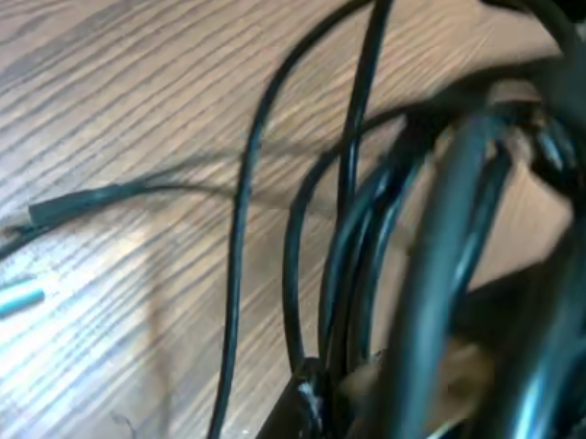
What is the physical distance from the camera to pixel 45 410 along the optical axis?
0.704ft

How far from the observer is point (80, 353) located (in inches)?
8.98

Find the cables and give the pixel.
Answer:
(471, 260)

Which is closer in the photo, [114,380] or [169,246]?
[114,380]

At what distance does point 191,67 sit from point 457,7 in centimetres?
38.8

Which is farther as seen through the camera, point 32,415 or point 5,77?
point 5,77

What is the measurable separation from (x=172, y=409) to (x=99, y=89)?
177mm

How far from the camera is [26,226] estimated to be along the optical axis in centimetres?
23.7

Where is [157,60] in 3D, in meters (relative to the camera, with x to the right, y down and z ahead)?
(-0.083, -0.099, 0.306)

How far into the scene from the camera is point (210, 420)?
0.244 metres

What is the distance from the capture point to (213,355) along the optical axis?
10.11 inches

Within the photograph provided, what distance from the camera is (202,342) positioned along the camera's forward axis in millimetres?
256

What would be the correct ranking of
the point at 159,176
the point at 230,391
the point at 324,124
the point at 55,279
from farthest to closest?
the point at 324,124 → the point at 159,176 → the point at 230,391 → the point at 55,279

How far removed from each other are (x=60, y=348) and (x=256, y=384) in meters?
0.097

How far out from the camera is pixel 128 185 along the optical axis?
268mm

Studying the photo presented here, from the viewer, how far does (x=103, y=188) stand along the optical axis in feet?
0.855

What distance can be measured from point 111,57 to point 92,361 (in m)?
0.171

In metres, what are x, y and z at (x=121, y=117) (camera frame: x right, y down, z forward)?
(-0.095, -0.058, 0.281)
